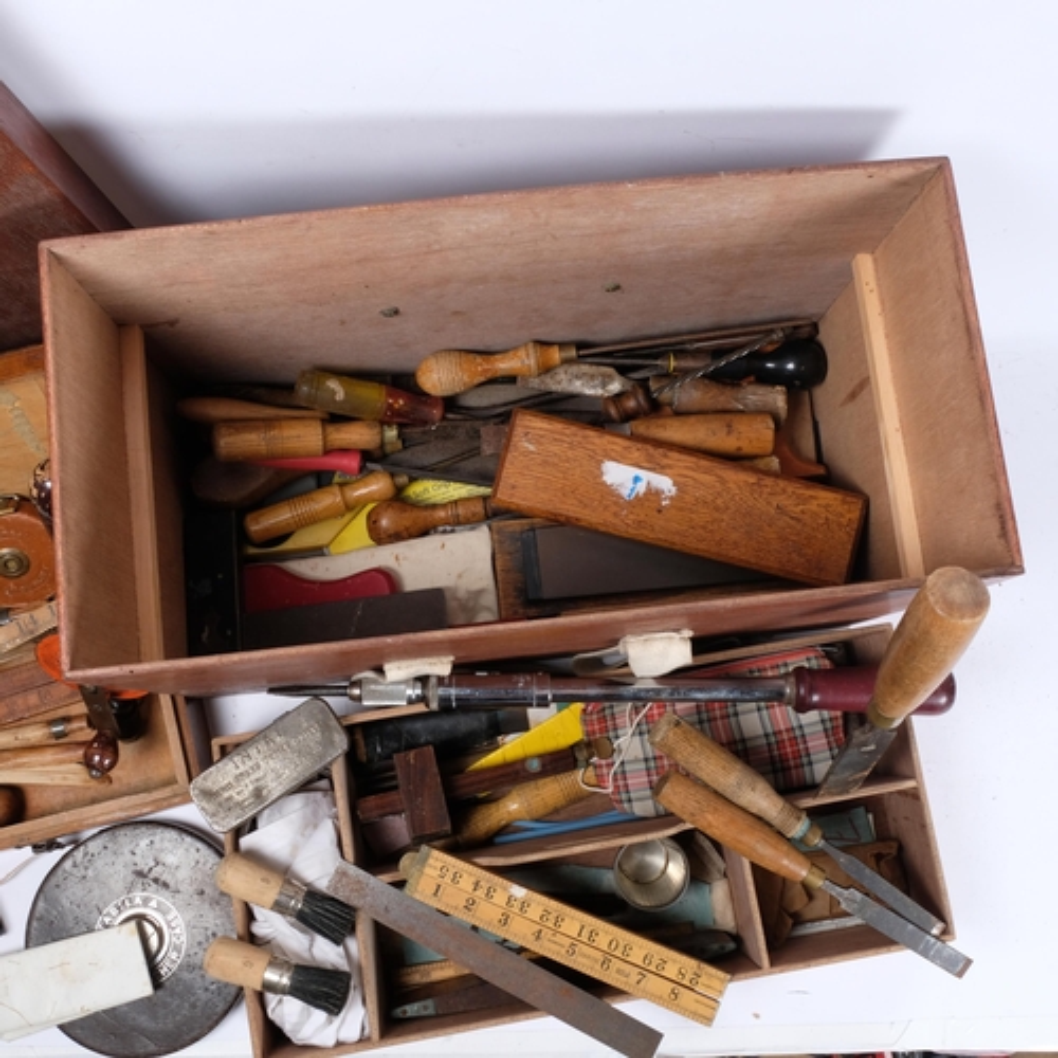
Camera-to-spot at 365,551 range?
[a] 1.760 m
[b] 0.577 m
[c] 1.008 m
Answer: c
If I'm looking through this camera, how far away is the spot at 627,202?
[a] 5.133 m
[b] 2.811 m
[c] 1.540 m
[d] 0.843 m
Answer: d
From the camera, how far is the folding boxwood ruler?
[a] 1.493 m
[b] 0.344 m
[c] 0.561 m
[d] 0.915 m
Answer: d
